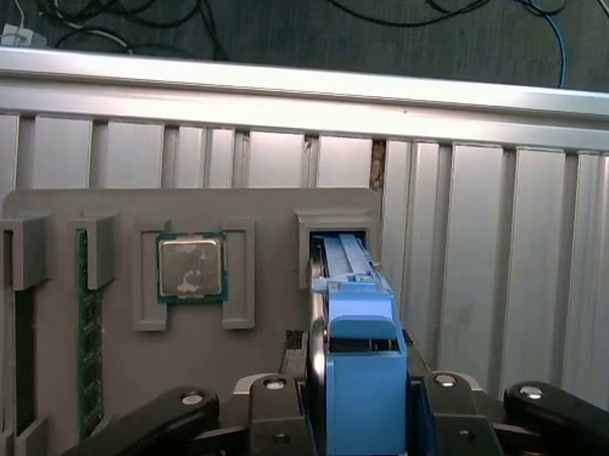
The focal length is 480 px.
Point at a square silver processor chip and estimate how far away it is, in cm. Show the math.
Pixel: (190, 258)
Opposite edges: (158, 268), (222, 268)
Size in the image = 222 - 158 = 64 px
Physical size ≈ 3.4 cm
Depth = focal length · physical size / size in the image = 480 · 3.4 / 64 = 25.5 cm
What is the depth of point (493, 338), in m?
0.291
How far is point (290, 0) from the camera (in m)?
1.100
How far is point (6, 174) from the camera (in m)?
0.267
